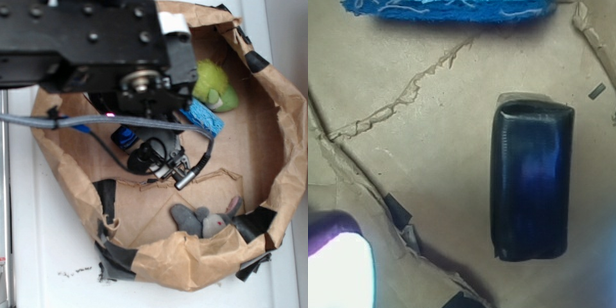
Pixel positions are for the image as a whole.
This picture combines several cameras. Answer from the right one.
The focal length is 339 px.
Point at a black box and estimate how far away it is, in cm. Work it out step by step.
Location: (531, 177)
Edges: (525, 260), (534, 100)
Span in the image = sqrt((534 - 525)^2 + (260 - 100)^2) = 160 px
Actual span ≈ 4.8 cm
Distance from the camera = focal length * actual span / span in the image = 339 * 4.8 / 160 = 10.2 cm
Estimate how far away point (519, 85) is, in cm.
13.6
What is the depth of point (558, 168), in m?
0.10
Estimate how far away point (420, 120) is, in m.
0.14
